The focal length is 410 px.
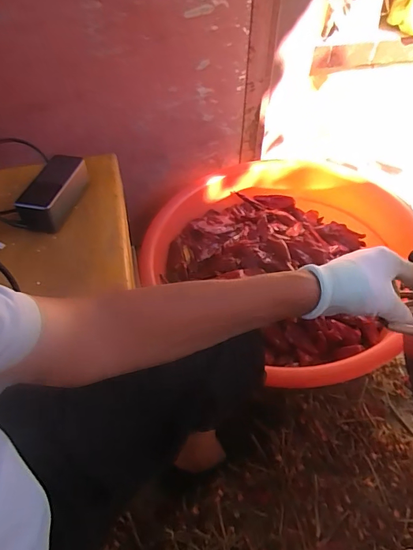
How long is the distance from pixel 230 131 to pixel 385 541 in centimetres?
88.1

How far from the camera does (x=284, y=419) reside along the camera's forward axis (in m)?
0.783

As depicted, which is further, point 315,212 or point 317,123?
point 317,123

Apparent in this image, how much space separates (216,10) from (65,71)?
312 mm

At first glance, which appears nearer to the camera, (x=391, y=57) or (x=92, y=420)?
(x=92, y=420)

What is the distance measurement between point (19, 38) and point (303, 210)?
693mm

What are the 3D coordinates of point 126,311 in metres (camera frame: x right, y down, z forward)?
(-0.074, 0.033, 0.373)

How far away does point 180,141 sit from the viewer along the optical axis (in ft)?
3.103

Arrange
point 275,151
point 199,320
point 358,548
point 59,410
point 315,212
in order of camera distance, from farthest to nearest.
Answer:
point 275,151 → point 315,212 → point 358,548 → point 59,410 → point 199,320

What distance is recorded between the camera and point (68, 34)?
685 millimetres

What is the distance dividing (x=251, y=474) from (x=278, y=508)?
0.228 feet

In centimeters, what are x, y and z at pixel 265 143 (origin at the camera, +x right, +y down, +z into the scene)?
(17.3, -38.8, 120.1)

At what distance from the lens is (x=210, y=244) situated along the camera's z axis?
91.4 centimetres

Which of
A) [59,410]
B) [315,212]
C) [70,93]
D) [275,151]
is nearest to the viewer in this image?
[59,410]

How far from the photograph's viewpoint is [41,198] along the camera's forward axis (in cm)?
54.9

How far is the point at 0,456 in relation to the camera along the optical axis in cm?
38.0

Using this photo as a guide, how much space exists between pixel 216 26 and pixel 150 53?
0.145 meters

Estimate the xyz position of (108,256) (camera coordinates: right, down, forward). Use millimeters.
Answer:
(-134, -26, 556)

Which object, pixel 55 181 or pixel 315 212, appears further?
pixel 315 212

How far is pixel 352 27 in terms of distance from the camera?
1.192m

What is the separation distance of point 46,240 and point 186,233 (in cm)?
43.1

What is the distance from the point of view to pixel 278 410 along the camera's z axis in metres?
0.796

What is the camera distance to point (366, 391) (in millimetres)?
838
